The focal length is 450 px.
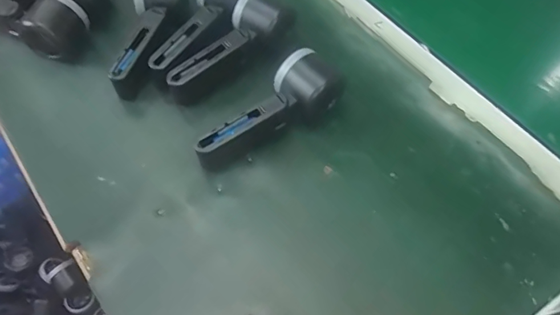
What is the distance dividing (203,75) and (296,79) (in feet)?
0.328

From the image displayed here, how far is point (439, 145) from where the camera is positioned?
465mm

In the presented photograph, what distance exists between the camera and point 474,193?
44.4 cm

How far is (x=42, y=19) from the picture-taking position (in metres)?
0.472

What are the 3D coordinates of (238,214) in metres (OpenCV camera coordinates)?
(-0.040, 0.054, 0.428)

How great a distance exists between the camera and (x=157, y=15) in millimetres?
488

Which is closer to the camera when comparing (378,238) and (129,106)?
(378,238)

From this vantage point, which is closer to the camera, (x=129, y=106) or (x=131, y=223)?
(x=131, y=223)

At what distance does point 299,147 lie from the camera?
1.527 feet

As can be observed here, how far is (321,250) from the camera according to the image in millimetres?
416

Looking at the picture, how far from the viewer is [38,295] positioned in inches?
36.24

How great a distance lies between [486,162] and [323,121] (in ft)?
0.560

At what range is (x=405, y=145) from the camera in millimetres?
465

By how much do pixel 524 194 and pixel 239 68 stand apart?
1.062 feet

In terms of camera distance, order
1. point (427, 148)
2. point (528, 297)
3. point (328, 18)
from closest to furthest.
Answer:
point (528, 297) → point (427, 148) → point (328, 18)

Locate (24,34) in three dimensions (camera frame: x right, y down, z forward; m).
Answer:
(-0.271, -0.130, 0.476)

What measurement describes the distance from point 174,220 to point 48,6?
0.893 feet

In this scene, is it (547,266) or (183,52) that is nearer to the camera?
(547,266)

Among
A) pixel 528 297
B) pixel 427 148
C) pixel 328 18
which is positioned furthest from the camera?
pixel 328 18

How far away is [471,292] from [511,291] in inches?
1.38

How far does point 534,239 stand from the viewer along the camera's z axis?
0.422 m

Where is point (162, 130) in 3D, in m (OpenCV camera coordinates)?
(-0.126, -0.029, 0.482)

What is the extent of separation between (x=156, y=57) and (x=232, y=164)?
0.143m
